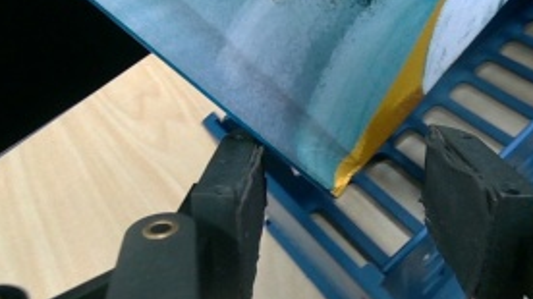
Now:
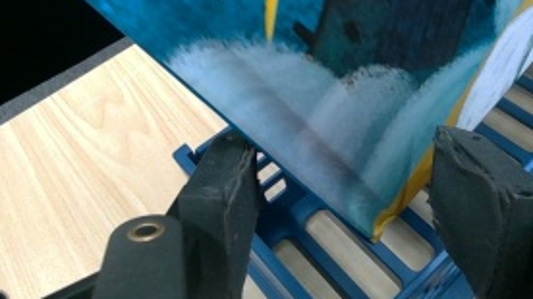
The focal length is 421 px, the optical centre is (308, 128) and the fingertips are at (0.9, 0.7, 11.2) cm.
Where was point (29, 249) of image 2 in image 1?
[81, 230]
